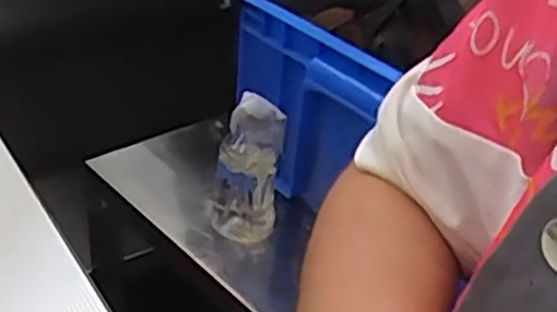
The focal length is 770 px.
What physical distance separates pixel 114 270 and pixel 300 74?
445 mm

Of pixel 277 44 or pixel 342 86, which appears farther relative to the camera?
pixel 277 44

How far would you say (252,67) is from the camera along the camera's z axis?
2.587 feet

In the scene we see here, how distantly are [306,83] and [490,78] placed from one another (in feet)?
1.492

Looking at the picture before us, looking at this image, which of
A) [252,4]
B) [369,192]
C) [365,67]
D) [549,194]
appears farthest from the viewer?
[252,4]

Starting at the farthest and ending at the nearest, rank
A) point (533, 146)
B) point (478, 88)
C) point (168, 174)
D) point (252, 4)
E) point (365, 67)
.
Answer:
point (168, 174), point (252, 4), point (365, 67), point (478, 88), point (533, 146)

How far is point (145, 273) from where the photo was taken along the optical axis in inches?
41.84

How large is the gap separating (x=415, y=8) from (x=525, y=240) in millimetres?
499

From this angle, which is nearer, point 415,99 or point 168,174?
point 415,99

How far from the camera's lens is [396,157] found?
1.083ft

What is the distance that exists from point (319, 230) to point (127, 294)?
770 millimetres

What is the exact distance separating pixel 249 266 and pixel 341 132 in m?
0.200

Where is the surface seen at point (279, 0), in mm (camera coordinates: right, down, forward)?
(0, -160, 792)

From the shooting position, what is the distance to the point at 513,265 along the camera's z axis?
0.217 m

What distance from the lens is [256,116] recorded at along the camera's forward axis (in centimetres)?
70.3

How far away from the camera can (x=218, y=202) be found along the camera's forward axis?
759mm

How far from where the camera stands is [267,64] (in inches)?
30.56

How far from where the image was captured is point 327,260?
1.011 ft

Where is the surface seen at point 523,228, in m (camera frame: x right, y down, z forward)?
(0.068, 0.020, 0.216)

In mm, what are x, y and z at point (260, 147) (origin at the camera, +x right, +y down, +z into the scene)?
(-18, -8, 766)

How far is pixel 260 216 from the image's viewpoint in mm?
756

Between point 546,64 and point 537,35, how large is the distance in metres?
0.012

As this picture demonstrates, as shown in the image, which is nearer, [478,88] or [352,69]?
[478,88]
